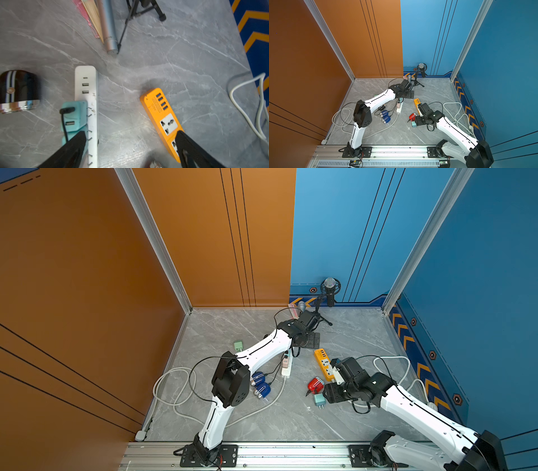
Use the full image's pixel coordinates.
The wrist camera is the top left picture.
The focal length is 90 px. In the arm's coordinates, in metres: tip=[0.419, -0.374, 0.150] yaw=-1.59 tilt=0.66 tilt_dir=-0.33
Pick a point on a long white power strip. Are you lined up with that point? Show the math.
Long white power strip: pixel (85, 90)
Where the gripper would land if it went straight down: (118, 114)
Offset right in the image ≈ -0.069 m
Offset up in the image ≈ 0.051 m
Image right, in the arm's axes = (cos(yaw), sin(yaw)) = (cos(-1.59), sin(-1.59)) = (-0.019, -1.000)
Image up, in the arm's axes = (-sin(yaw), cos(yaw)) = (1.000, -0.019)
Move = offset right · image right + offset up · image up = -0.069 · (-0.019, -1.000) + 0.051 · (1.000, -0.019) = (0.052, 0.068) m
Goal = tip + move = (0.419, -0.374) + (0.052, 0.068) = (0.471, -0.306) m
Distance to move = √(0.052² + 0.068²) = 0.086 m
Lined up (within 0.02 m)? 0.086 ≥ 0.02, so no
